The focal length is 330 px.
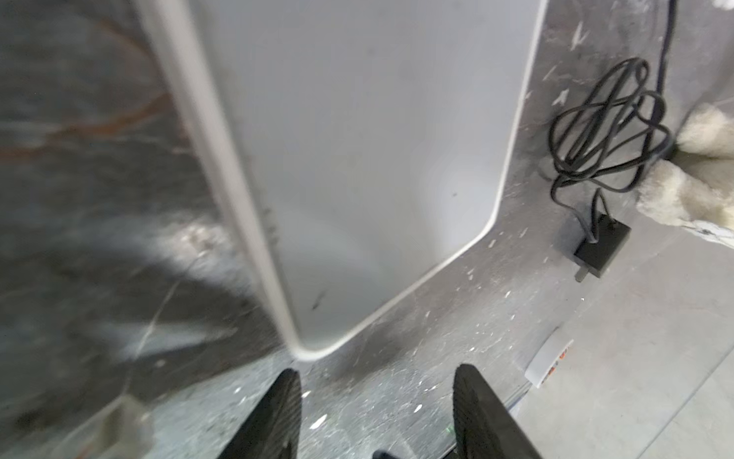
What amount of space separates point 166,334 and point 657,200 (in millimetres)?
485

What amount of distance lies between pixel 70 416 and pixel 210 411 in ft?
0.11

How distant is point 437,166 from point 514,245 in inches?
5.95

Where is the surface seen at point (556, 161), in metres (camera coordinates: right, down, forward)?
(0.089, -0.030, 0.151)

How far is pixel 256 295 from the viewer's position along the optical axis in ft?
0.29

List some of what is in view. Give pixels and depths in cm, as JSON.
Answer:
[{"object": "white box", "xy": [367, 123], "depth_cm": 5.2}]

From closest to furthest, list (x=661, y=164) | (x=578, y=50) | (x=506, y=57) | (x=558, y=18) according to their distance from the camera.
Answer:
(x=506, y=57)
(x=558, y=18)
(x=578, y=50)
(x=661, y=164)

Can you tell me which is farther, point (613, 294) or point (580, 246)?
point (613, 294)

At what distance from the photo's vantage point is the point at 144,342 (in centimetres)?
7.6

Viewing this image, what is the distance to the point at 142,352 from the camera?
7.7cm

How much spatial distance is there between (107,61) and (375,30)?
3.8 centimetres

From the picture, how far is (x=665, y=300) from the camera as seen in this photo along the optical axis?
1.759 feet

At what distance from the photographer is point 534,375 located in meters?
0.52

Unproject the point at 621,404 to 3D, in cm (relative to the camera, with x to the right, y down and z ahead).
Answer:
(43.6, 27.6, 58.1)

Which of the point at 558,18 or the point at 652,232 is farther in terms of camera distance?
the point at 652,232

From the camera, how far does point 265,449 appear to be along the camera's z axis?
0.234ft

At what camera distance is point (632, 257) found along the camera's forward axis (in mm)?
562

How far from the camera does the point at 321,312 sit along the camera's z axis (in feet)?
0.23
